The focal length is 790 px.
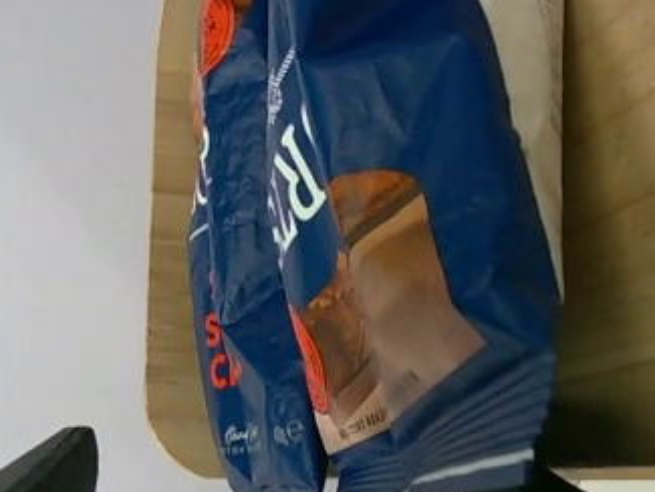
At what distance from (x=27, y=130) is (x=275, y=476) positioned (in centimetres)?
37.6

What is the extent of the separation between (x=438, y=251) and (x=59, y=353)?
57.1 centimetres

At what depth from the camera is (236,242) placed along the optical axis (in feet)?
0.792

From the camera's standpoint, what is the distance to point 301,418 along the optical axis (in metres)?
0.214

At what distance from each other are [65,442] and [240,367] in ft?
0.393

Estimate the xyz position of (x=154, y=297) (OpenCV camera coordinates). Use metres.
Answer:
(-0.077, 0.023, 0.345)

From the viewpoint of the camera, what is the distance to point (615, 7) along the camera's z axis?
121mm

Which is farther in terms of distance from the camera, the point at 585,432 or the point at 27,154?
the point at 27,154

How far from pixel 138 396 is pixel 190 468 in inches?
13.79

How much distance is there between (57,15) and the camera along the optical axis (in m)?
0.496

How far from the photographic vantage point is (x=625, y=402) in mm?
110

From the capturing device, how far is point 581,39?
0.418 ft

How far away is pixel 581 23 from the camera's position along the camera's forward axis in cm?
12.8

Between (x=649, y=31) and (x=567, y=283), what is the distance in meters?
0.037

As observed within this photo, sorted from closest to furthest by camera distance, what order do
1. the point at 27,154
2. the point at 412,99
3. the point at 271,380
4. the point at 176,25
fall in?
the point at 412,99 < the point at 271,380 < the point at 176,25 < the point at 27,154

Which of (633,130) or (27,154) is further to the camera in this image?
(27,154)

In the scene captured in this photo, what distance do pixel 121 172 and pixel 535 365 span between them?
49.3 cm

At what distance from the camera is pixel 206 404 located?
0.319 meters

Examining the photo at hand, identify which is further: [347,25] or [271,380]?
[271,380]

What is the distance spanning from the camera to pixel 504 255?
0.328 feet

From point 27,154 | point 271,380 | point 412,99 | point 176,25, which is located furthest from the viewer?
point 27,154

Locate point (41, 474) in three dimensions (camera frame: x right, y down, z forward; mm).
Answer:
(-43, 35, 114)

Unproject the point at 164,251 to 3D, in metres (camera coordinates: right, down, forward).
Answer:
(-0.073, 0.003, 0.351)
